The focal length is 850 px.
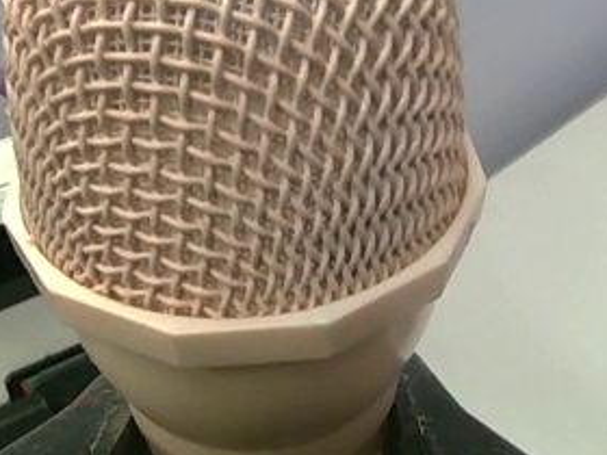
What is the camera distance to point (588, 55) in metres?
0.892

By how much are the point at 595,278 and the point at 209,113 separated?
0.692 metres

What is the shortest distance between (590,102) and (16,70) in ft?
2.808

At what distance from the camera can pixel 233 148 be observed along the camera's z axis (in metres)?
0.074

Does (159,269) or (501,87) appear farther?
(501,87)

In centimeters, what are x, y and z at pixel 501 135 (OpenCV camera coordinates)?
(21.5, -9.9, 92.0)

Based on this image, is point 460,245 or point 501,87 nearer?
point 460,245

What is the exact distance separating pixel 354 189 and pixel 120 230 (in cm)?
2.2

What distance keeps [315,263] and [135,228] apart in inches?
0.67

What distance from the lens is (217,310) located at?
0.263ft

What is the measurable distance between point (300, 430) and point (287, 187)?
3.2 cm

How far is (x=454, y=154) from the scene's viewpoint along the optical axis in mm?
89

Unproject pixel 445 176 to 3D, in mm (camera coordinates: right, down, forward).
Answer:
(14, -5, 87)

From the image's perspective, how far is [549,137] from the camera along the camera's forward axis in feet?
3.014

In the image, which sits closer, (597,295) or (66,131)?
(66,131)

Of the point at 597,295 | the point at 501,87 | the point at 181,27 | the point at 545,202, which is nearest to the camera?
the point at 181,27

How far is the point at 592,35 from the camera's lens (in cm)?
88.1

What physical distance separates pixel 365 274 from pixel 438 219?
0.43 inches

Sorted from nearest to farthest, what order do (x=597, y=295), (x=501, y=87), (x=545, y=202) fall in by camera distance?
(x=597, y=295) → (x=545, y=202) → (x=501, y=87)

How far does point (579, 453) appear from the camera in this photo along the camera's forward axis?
61.6 cm

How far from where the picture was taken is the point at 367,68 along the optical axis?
0.075 meters

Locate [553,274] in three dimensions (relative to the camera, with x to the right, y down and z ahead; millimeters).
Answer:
(220, 41, 745)

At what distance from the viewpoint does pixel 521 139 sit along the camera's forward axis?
92.6 centimetres
